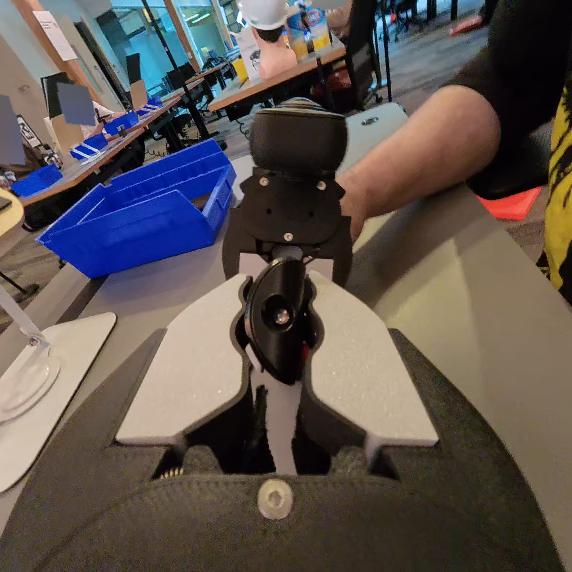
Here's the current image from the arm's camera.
Need the closer of the point at [53, 153] and the point at [358, 214] to the camera.
The point at [358, 214]
How far is the point at [53, 153] from the point at [176, 385]? [centimetres]
About 322.8 cm
How far into the scene is the point at [176, 385], counting from the camera? [centimetres]
About 7.2 cm
In this photo, does the point at [534, 435] lie less than 10 cm from the point the shot was taken from?
Nope
Assess if the point at [58, 66] is at a larger distance from the camera than the point at [464, 172].
Yep
Camera-to-point at [520, 116] range? [centimetres]
About 31.7 cm
